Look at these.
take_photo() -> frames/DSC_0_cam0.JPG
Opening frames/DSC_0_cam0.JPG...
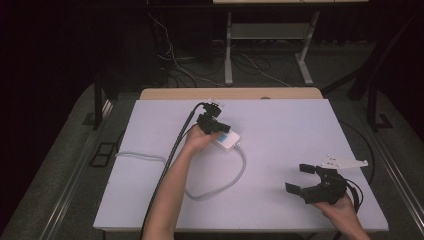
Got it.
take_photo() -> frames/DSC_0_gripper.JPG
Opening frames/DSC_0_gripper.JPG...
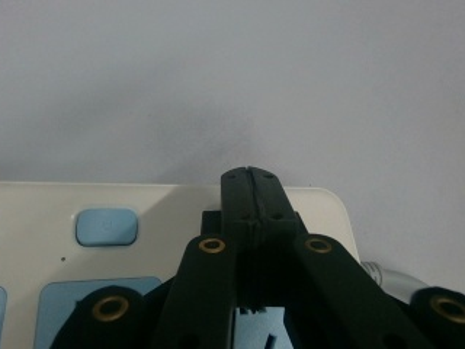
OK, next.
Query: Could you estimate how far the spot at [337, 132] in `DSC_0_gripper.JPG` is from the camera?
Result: ~0.190 m
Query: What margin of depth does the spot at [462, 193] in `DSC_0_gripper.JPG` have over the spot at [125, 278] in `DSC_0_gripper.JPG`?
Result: ~0.108 m
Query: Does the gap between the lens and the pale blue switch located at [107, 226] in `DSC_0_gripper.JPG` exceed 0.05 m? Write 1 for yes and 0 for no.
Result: 1
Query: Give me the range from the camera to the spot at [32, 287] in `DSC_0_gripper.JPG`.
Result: ~0.086 m
